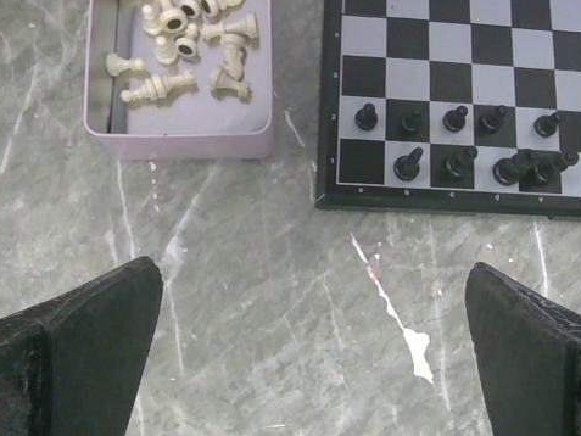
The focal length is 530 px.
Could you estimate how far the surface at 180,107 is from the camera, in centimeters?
38.3 cm.
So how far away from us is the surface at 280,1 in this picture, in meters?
Its depth is about 0.398 m.
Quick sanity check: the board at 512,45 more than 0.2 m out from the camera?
Yep
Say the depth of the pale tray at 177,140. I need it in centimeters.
33.7 cm from the camera.
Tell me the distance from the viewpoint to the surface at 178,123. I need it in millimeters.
382 mm from the camera.
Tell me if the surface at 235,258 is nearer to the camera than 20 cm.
Nope
